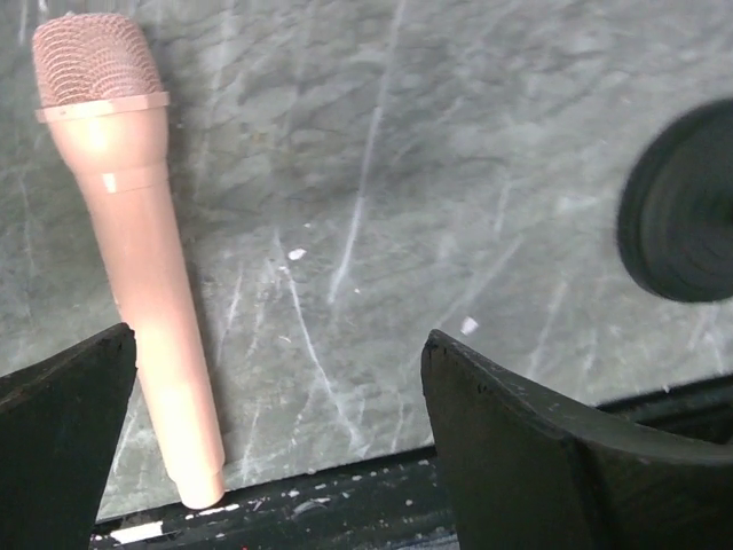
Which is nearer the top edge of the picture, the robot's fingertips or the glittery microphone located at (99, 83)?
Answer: The glittery microphone located at (99, 83) is closer to the top edge than the robot's fingertips.
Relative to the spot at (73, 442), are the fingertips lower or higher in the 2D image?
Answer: In the 2D image, the fingertips appear higher than the spot at (73, 442).
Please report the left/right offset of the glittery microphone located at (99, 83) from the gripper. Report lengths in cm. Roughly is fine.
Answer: 7 centimeters to the left, roughly.
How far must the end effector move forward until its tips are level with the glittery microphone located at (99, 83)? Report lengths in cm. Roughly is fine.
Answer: Estimated 8 centimeters.
